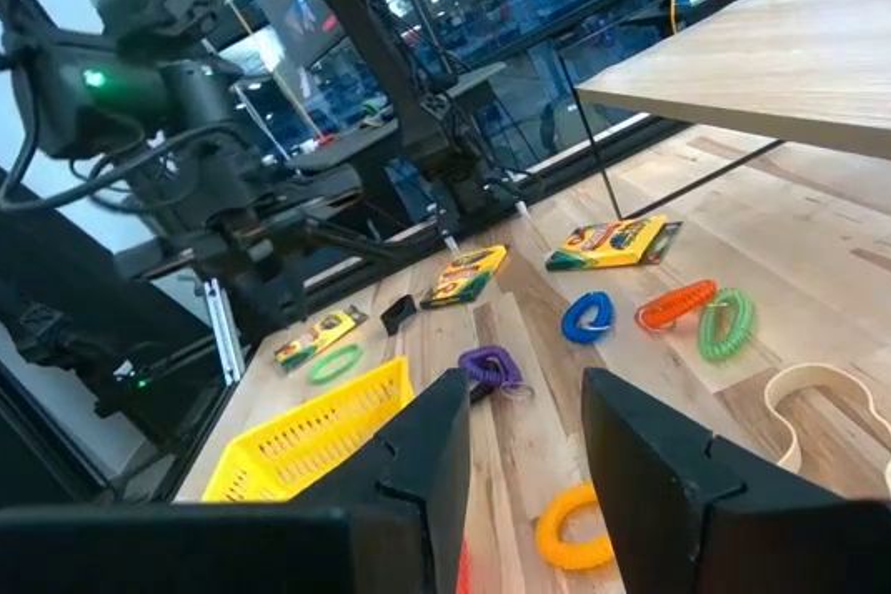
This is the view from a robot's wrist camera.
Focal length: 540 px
Query: Which of the green coil at pixel (715, 350) and the purple coil at pixel (490, 366) is at the greater distance from the camera? Use a full sentence.
Result: As for the green coil at pixel (715, 350) and the purple coil at pixel (490, 366), the farther away is the purple coil.
Query: What would you say the width of the green coil at pixel (715, 350) is? Use a full sentence.
Result: To grasp the green coil at pixel (715, 350), the gripper must open about 1.2 inches.
Query: How far away from the viewer does the yellow basket sit? Use a full sentence.
Result: From the lens, the yellow basket is about 15.9 inches away.
